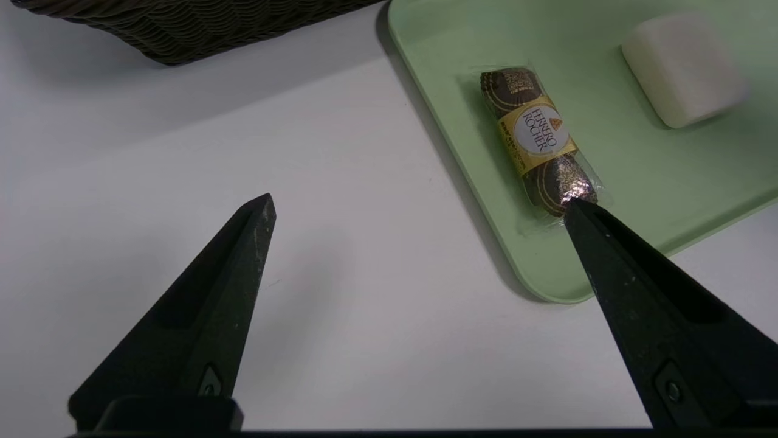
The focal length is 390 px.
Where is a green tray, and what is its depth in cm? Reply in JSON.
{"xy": [690, 177], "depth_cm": 29.6}
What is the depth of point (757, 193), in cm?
29.8
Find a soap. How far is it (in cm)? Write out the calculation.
Pixel: (673, 49)
Edges: (643, 90), (724, 43)
Apparent size = sqrt((724 - 643)**2 + (90 - 43)**2) = 94 px
Physical size ~ 6.7 cm
Depth = focal length * physical size / apparent size = 390 * 6.7 / 94 = 27.8 cm
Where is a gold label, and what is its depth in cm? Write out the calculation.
Pixel: (533, 129)
Edges: (507, 147), (562, 121)
Apparent size = sqrt((562 - 507)**2 + (147 - 121)**2) = 61 px
Physical size ~ 3.9 cm
Depth = focal length * physical size / apparent size = 390 * 3.9 / 61 = 24.9 cm
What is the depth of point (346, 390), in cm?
23.9
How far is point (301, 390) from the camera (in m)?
0.237
